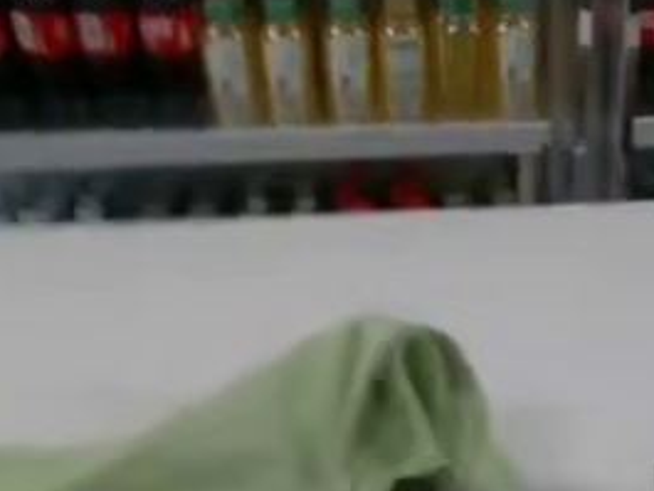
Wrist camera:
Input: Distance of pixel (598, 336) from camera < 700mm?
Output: yes
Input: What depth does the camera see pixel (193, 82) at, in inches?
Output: 42.9in
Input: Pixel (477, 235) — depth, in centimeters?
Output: 51.5cm
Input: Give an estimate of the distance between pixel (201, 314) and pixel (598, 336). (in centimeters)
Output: 20.5cm
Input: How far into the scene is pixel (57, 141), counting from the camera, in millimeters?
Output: 1084mm
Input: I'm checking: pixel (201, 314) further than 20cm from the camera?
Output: yes
